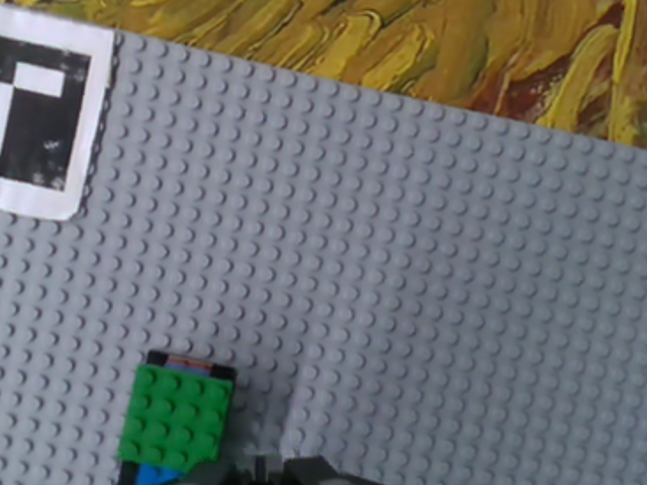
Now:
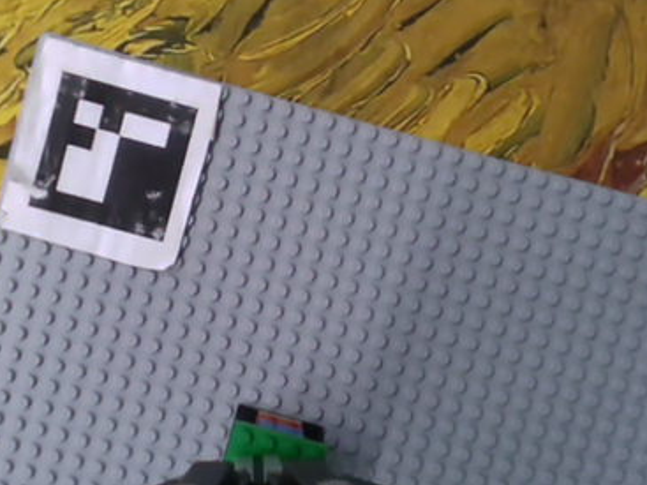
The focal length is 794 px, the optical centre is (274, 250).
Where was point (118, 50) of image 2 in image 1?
[9, 1]
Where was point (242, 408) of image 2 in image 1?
[152, 353]
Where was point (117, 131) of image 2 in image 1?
[10, 82]
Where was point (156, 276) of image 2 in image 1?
[59, 226]
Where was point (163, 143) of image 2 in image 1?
[57, 92]
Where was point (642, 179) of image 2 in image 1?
[537, 107]
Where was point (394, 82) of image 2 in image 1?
[288, 22]
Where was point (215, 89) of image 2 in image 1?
[109, 35]
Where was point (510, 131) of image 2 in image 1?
[405, 66]
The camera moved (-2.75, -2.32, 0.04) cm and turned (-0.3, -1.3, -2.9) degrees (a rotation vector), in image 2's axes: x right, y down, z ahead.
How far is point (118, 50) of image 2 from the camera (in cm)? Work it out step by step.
In image 1: (9, 1)
Lens distortion: small
Without the rotation = (9, 1) rotated by (0.3, 1.3, 2.9) degrees = (41, -14)
Shift in x = 41 - 118 = -77 px
Pixels from centre = 41 - 274 = -233 px
Depth = (focal length × move right - pixels from centre × move ahead) / shift = (794 × (-2.75) - (-233) × 0.04) / (-77) = (-2183.5 - (-9.32)) / (-77) = -2174.18 / (-77) = 28.2 cm
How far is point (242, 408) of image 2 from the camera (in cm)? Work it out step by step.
In image 1: (152, 353)
Lens distortion: small
Without the rotation = (152, 353) rotated by (0.3, 1.3, 2.9) degrees = (166, 343)
Shift in x = 166 - 242 = -76 px
Pixels from centre = 166 - 274 = -108 px
Depth = (focal length × move right - pixels from centre × move ahead) / shift = (794 × (-2.75) - (-108) × 0.04) / (-76) = (-2183.5 - (-4.32)) / (-76) = -2179.18 / (-76) = 28.7 cm
